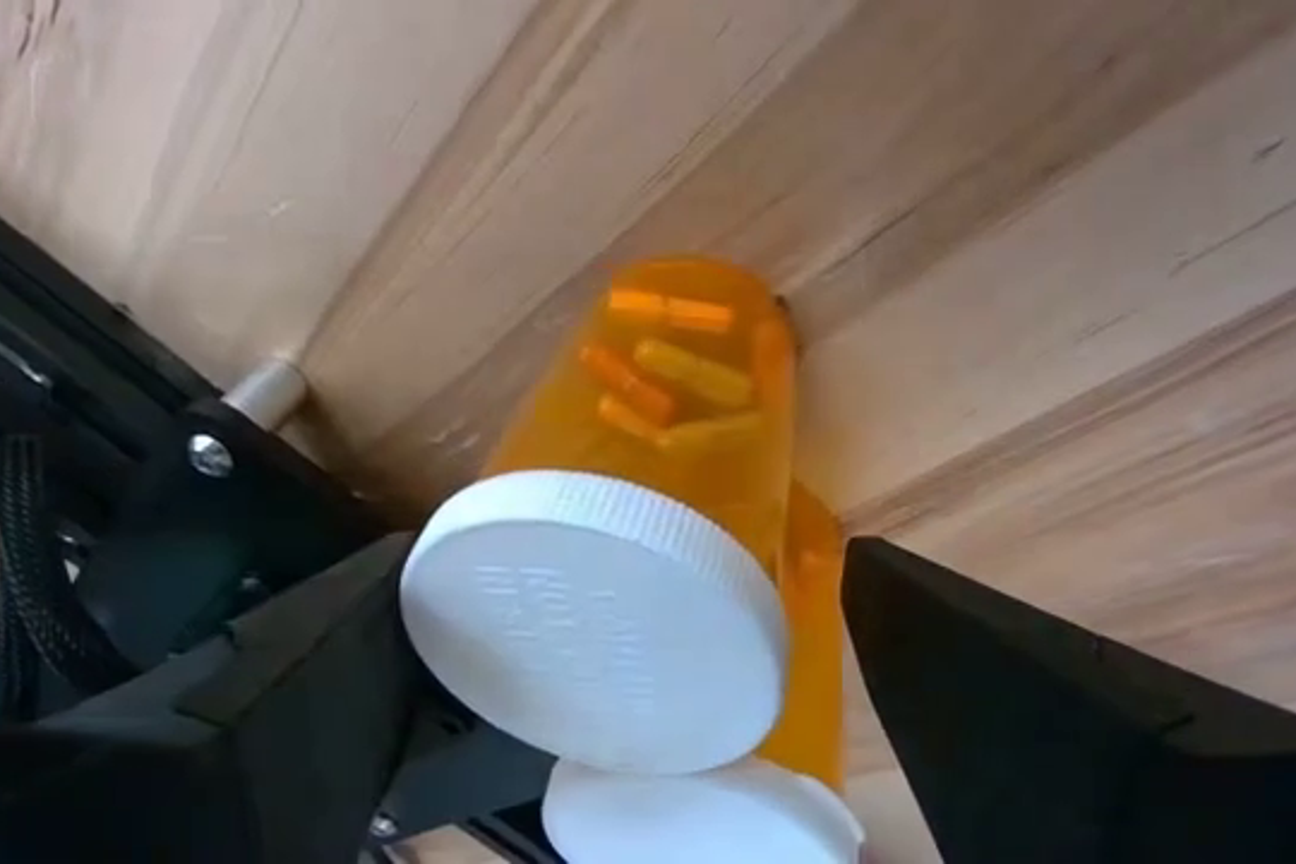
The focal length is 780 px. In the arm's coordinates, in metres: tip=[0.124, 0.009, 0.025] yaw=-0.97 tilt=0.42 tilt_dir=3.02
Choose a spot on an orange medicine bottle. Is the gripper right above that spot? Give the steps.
Orange medicine bottle: at (598, 615)
Where the gripper would land: (650, 573)
Gap right in the image ≈ -0.003 m
Gap up in the image ≈ 0.014 m, ignoring height (the point only appears below the landing spot because of the viewpoint)
Image right, in the arm's axes = (cos(yaw), sin(yaw)) = (cos(-0.97), sin(-0.97)) = (0.565, -0.825)
Image up, in the arm's axes = (-sin(yaw), cos(yaw)) = (0.825, 0.565)
Move = gap right × image right + gap up × image up = -0.003 × (0.565, -0.825) + 0.014 × (0.825, 0.565) = (0.010, 0.010) m
Target = tip + move = (0.124, 0.009) + (0.010, 0.010) = (0.134, 0.019) m
Distance to move = √(0.010² + 0.010²) = 0.014 m
Lined up (within 0.02 m)? 0.014 < 0.02, so yes
